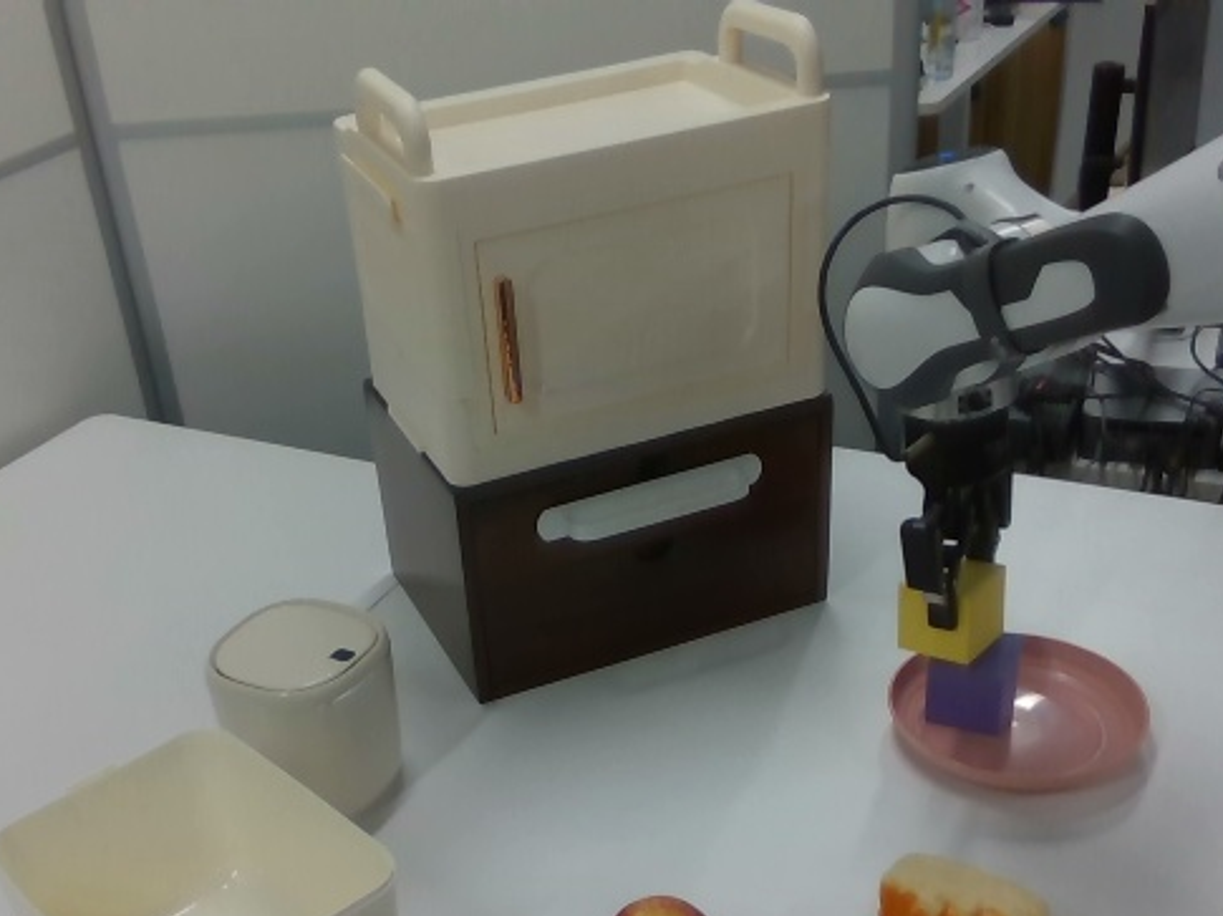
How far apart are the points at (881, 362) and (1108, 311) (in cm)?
17.6
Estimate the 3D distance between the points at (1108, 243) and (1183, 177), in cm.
4.7
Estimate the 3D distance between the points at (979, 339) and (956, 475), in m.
0.235
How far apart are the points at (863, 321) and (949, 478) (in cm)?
20.0
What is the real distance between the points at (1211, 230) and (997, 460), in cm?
36.0
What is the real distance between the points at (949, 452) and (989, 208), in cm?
18.6
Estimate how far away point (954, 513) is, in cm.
114.5
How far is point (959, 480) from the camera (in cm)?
112.8
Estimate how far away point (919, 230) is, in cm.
104.7
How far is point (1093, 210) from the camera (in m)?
0.830
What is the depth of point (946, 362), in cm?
93.8
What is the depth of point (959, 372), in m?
0.957
